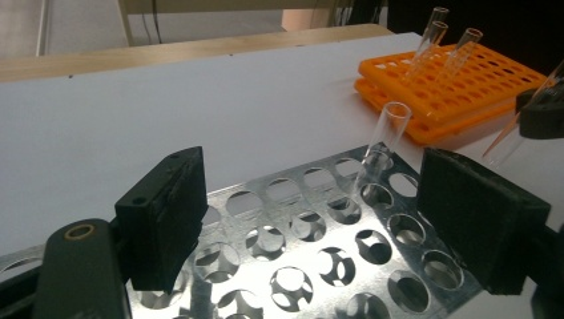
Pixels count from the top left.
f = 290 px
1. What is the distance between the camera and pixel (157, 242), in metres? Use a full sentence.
The distance between the lens and pixel (157, 242) is 0.066 metres.
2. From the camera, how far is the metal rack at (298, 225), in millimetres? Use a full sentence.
From where the picture was taken, the metal rack at (298, 225) is about 142 millimetres away.
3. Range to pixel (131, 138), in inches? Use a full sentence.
The distance between the lens and pixel (131, 138) is 10.7 inches.
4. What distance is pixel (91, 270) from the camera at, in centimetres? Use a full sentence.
Measured from the camera, pixel (91, 270) is 5.0 centimetres away.
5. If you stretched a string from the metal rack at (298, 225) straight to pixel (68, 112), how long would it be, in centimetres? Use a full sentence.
From the metal rack at (298, 225) to pixel (68, 112) it is 27.7 centimetres.
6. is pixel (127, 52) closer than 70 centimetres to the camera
Yes
